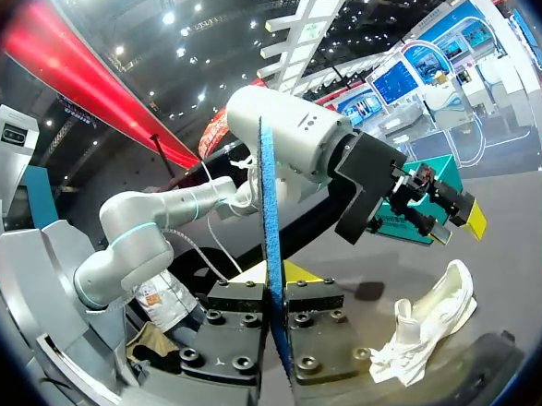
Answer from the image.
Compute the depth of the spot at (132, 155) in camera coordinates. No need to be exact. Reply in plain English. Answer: Close to 571 centimetres.
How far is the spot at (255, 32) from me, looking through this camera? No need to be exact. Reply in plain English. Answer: I'd estimate 450 centimetres.
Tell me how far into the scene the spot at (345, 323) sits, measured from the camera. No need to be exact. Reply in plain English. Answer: That's 7 centimetres.
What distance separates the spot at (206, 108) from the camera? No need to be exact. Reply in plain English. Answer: I'd say 666 centimetres.
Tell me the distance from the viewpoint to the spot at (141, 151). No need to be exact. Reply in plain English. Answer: It's about 583 centimetres away.
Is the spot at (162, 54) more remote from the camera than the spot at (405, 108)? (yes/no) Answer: no
